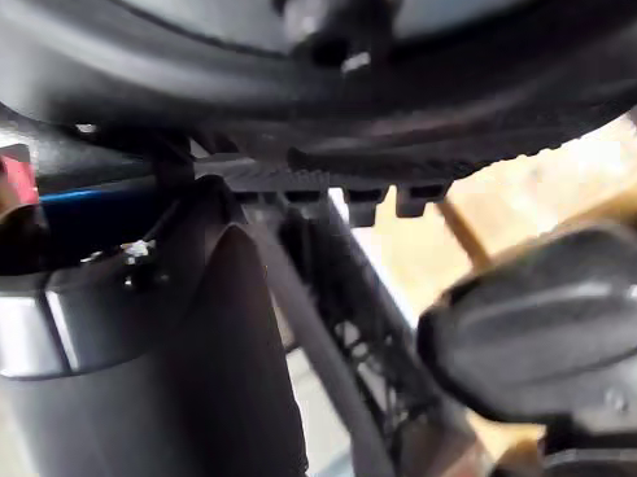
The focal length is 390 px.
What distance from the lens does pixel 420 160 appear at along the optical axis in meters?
0.069

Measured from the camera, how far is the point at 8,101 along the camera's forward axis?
5.9cm

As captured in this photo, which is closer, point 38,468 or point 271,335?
point 38,468

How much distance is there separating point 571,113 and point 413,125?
0.025m

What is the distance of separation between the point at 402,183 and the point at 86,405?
0.063 metres

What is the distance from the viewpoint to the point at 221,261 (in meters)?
0.065

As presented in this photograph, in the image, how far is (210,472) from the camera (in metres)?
0.059

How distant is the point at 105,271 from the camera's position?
0.159 ft

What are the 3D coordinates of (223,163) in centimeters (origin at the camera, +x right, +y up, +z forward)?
(-1.8, 1.4, 7.4)

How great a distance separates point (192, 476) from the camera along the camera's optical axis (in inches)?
2.24

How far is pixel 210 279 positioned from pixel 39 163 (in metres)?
0.033

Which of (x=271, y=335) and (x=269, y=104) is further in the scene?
(x=271, y=335)

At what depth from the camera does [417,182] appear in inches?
3.01

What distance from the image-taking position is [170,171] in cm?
6.3

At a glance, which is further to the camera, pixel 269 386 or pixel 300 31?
pixel 269 386

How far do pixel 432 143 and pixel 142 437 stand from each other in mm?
61

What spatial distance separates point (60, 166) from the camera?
60 millimetres

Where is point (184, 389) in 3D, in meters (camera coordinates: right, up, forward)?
(-0.019, -0.022, 0.054)

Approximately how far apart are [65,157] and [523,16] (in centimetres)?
6.8

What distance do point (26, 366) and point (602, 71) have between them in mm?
88

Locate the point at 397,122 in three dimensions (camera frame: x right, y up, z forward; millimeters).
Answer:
(11, 17, 58)
